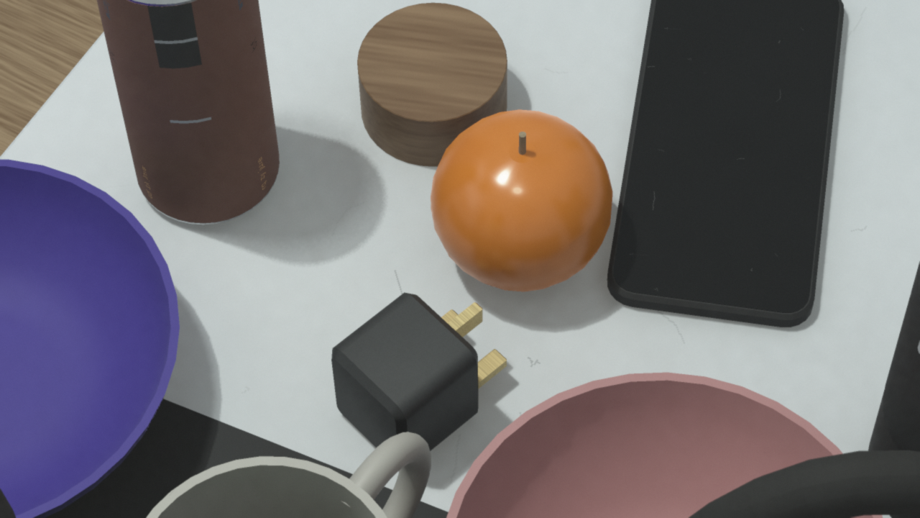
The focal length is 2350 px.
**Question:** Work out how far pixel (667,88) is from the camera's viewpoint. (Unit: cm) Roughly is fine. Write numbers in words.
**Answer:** Eighty-eight centimetres

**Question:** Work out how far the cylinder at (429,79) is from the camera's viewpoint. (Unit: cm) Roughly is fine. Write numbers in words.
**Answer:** Eighty-six centimetres

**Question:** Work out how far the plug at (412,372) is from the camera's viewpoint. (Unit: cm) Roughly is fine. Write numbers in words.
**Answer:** Seventy-seven centimetres

